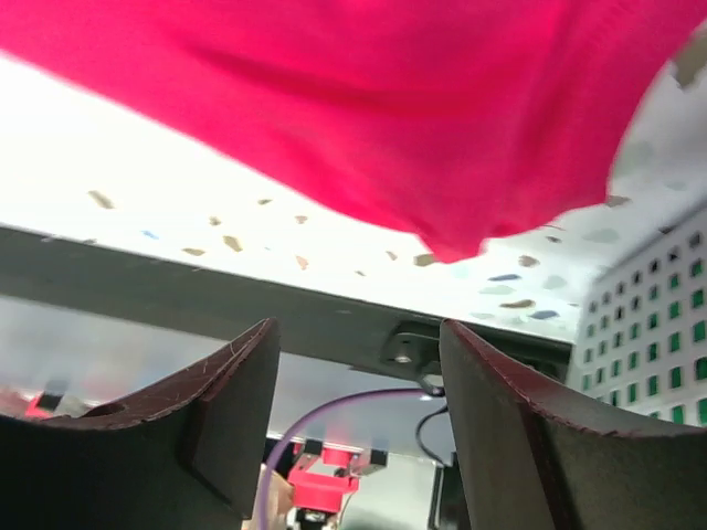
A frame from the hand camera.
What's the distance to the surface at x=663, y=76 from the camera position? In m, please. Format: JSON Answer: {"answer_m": 0.134}
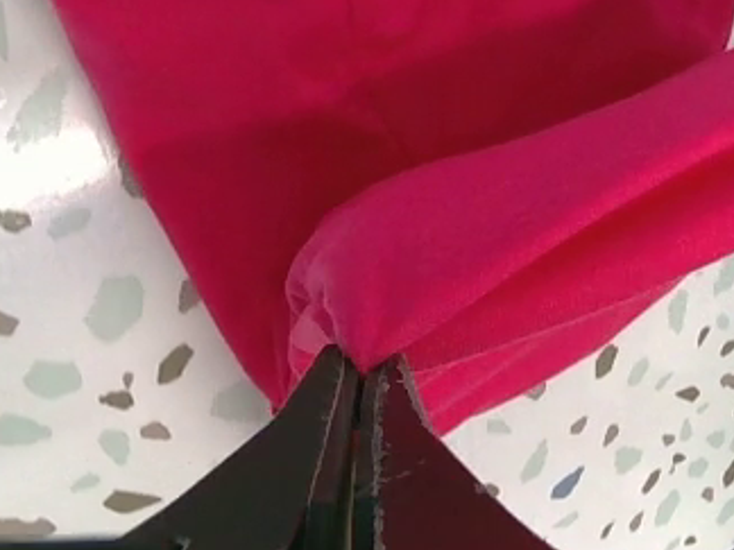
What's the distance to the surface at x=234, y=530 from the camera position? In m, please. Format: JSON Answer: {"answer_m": 0.077}
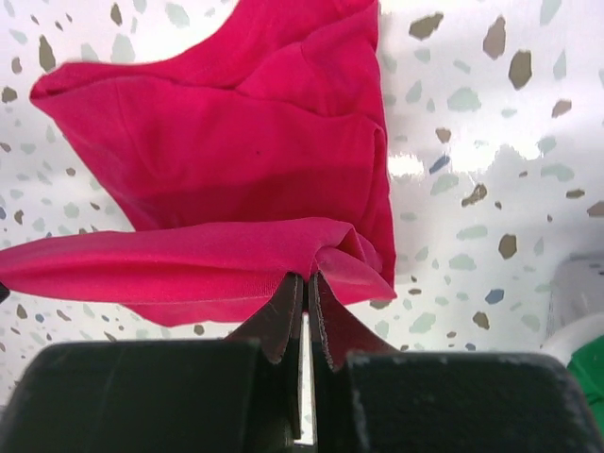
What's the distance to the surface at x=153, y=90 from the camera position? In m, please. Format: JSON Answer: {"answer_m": 0.265}
